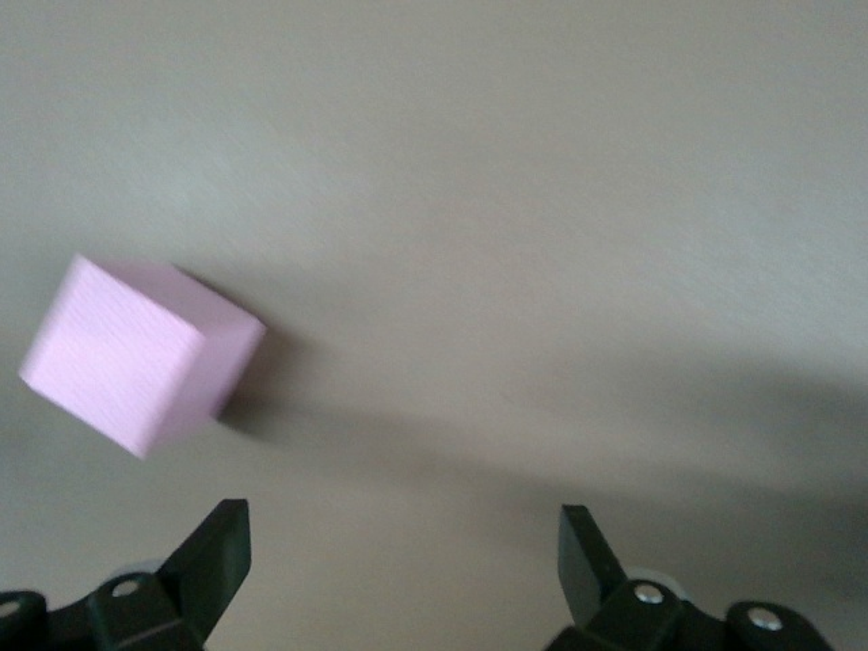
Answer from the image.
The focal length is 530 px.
### Let's figure out how wide the pink block is.
0.088 m.

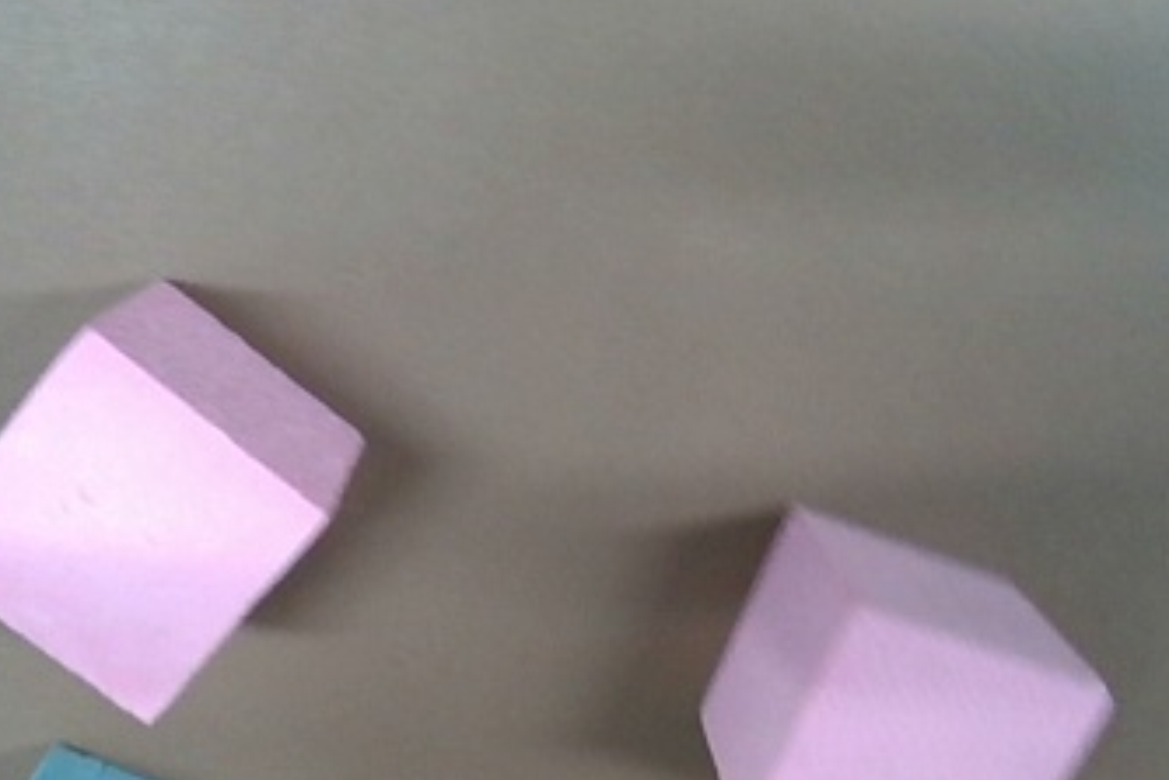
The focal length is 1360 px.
### Let's figure out how wide the light pink block @ <166, 470> is.
0.061 m.

